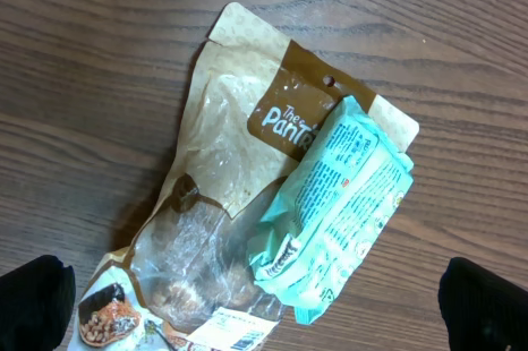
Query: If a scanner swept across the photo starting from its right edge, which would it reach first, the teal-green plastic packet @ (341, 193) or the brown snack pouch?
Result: The teal-green plastic packet.
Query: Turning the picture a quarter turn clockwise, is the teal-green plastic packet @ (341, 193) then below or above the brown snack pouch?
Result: Below.
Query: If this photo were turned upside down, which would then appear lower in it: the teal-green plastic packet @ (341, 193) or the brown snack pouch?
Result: The teal-green plastic packet.
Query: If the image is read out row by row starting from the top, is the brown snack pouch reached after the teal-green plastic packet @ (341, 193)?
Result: Yes.
